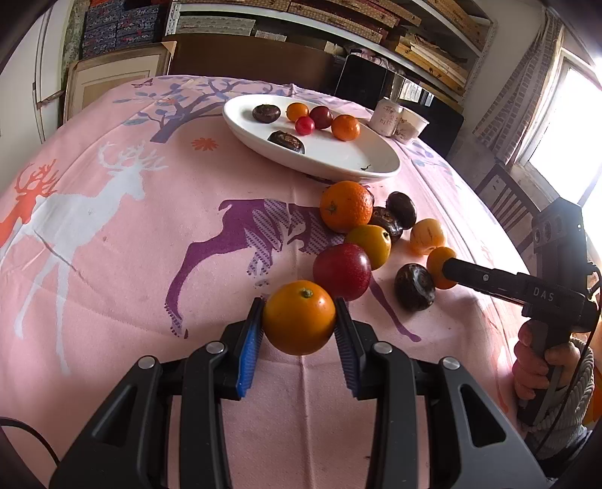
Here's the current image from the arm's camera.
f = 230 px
need distance the yellow fruit seen at (373, 238) to the white plate seen at (318, 162)
Use meters. Answer in a sentence. The distance is about 0.086 metres.
The small orange seen at (345, 204) — how wide is it in reality, in meters? Answer in a sentence. My estimate is 0.044 metres.
How far away does the white plate sit from the point where this was shot, in meters? Answer in a sentence. I'd estimate 0.199 metres.
